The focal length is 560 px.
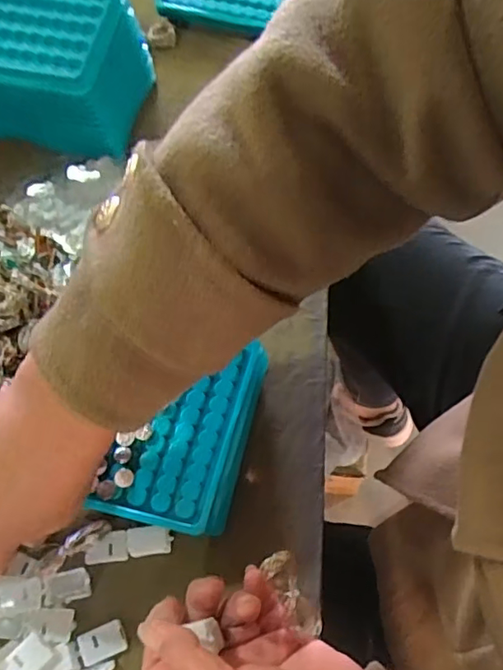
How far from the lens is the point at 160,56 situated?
1.806 feet

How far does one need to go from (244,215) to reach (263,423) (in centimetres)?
17.8

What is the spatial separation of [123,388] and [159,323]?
37mm

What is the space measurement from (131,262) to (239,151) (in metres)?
0.062

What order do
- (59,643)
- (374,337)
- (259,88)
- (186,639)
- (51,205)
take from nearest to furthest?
(259,88)
(186,639)
(59,643)
(51,205)
(374,337)

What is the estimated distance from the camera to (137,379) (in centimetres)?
26.2

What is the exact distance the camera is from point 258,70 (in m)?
0.225

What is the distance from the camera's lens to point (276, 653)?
0.278m

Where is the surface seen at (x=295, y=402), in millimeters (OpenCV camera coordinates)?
(32, 49, 389)

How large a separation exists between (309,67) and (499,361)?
0.149 m

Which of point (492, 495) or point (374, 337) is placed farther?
point (374, 337)

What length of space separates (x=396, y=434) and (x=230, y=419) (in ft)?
1.836

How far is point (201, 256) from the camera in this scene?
0.239 meters

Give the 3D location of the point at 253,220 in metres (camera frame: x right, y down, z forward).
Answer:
(0.002, -0.045, 0.242)

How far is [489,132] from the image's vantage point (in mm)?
205

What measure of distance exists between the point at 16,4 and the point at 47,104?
0.068 metres

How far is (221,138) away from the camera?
0.781ft

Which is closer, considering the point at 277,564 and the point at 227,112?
the point at 227,112

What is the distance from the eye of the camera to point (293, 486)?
0.360m

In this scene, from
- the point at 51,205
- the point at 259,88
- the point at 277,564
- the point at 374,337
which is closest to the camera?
the point at 259,88

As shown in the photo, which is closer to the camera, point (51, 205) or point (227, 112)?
point (227, 112)

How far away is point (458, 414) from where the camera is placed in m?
0.428

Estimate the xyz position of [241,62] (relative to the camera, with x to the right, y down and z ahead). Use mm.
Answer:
(-2, -100, 234)
